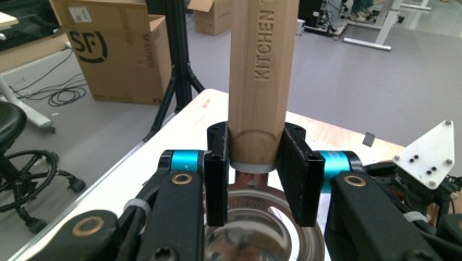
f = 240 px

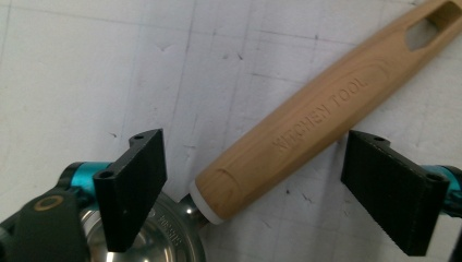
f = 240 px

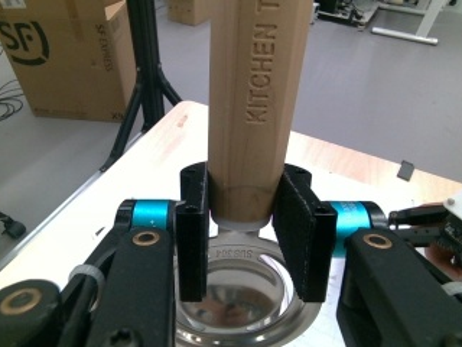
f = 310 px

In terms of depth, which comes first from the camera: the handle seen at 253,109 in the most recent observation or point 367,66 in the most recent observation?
It looks like the handle seen at 253,109 in the most recent observation is nearer.
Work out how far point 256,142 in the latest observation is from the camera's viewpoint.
I'd say 9.1 centimeters.
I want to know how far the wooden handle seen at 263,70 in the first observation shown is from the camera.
It's about 8.9 centimeters away.
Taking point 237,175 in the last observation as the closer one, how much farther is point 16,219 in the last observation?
It's 103.4 centimeters farther away.
